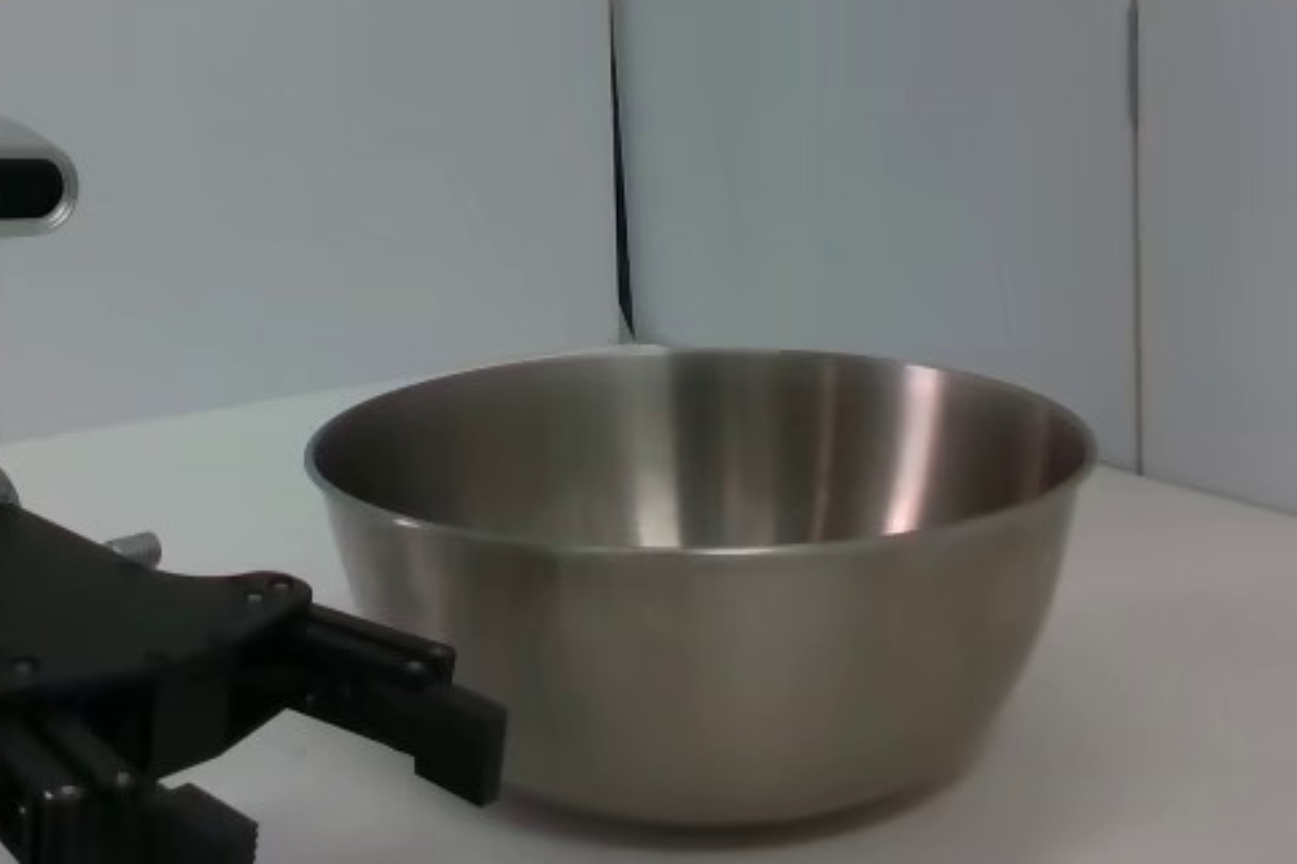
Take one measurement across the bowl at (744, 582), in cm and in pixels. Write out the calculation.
Physical span ~ 18.0 cm
Edges: (353, 588), (1053, 588)
Span in the image = 1053 - 353 = 700 px
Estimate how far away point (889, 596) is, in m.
0.381
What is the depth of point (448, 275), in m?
0.996
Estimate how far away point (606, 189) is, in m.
1.041
